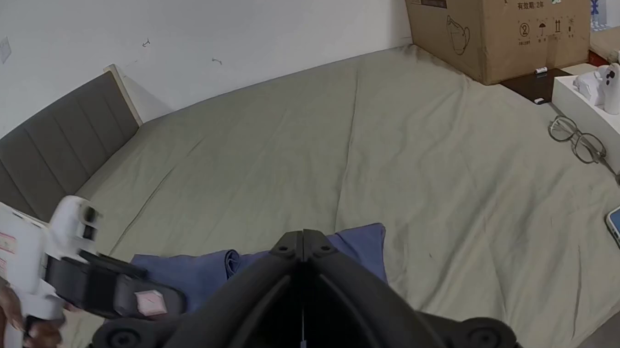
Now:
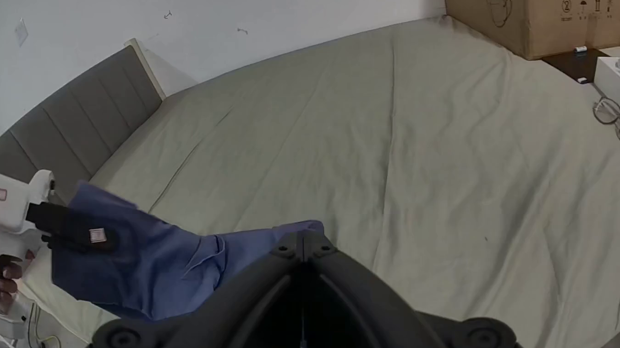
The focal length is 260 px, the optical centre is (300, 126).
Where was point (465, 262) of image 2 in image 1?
[409, 276]
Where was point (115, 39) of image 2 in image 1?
[95, 63]
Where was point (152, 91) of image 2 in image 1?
[129, 118]
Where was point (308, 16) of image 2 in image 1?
[279, 48]
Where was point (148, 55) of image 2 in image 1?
[126, 81]
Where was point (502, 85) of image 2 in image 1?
[458, 111]
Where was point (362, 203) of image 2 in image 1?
[316, 224]
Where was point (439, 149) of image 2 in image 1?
[390, 174]
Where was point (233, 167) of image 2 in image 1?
[202, 192]
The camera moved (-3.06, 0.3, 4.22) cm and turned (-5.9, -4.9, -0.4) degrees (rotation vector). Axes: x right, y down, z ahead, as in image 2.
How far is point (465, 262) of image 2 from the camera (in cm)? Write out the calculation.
In image 1: (409, 276)
Lens distortion: too large to triangulate
Estimated depth ≈ 22.7 cm
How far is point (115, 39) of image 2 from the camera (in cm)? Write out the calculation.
In image 1: (95, 63)
Lens distortion: too large to triangulate
Estimated depth ≈ 117.6 cm
